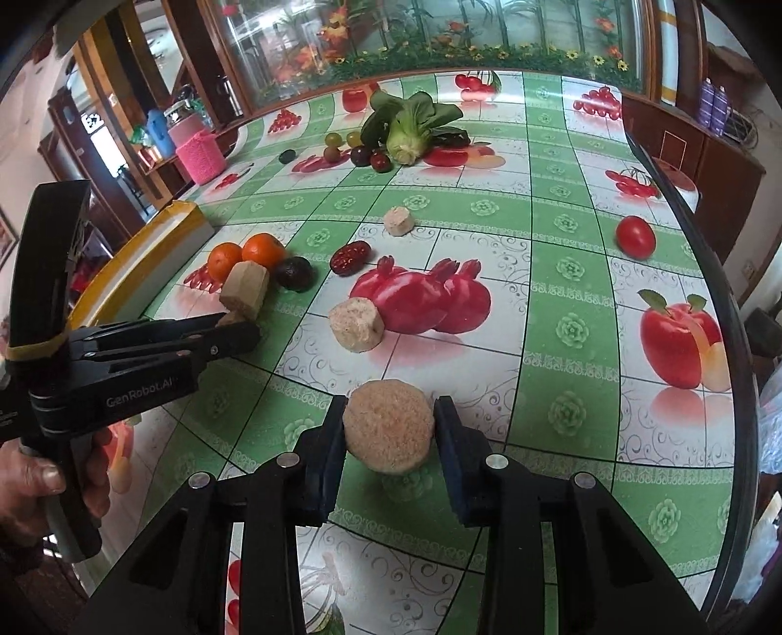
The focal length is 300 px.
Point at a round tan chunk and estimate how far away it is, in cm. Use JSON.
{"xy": [389, 419], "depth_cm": 10.0}
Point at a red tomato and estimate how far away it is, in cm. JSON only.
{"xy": [636, 239], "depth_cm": 14.7}
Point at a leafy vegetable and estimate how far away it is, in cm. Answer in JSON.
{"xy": [408, 122], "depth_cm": 27.0}
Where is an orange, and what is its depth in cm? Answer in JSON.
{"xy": [226, 254], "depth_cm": 21.0}
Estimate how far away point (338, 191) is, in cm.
27.8
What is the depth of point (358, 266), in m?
0.200
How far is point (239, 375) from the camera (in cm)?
17.4
